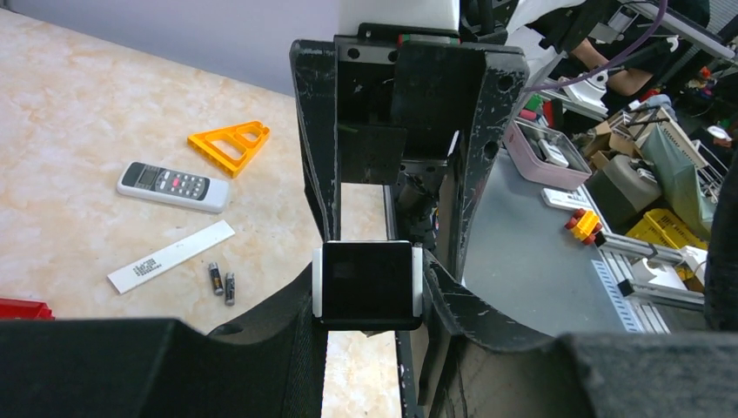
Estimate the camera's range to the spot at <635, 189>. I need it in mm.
2345 mm.

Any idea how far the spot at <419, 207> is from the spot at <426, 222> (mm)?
32 mm.

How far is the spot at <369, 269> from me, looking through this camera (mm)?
102 mm.

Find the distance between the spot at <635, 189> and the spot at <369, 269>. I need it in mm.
2783 mm.

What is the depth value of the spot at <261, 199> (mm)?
573 mm.

